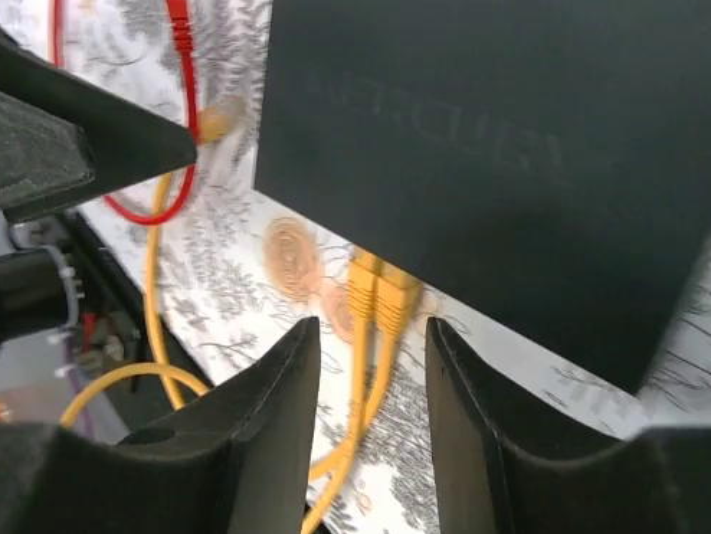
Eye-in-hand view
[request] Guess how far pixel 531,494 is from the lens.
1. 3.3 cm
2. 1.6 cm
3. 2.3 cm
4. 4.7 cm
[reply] 4
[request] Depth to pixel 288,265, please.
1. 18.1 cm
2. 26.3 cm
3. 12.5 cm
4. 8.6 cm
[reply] 2
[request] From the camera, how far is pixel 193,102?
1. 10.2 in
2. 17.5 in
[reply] 1
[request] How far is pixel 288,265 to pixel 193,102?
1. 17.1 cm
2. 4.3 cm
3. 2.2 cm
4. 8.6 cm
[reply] 4
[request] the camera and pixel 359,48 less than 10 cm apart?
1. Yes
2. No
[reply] 2
